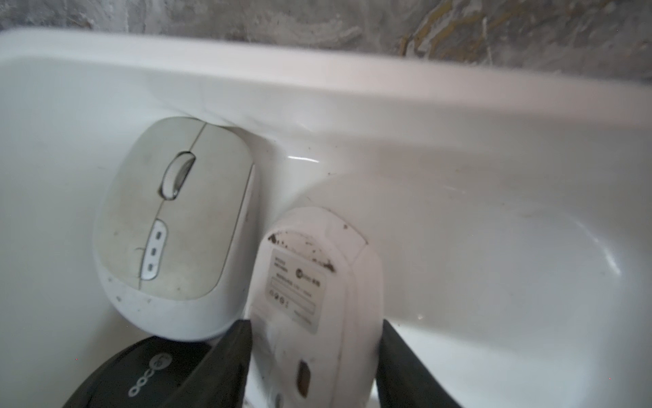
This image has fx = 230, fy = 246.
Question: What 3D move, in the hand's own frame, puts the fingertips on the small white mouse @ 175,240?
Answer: 53 mm left, then 37 mm up, then 8 mm forward.

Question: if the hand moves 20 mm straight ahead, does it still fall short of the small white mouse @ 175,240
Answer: No.

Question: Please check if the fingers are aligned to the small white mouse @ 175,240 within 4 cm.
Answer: No.

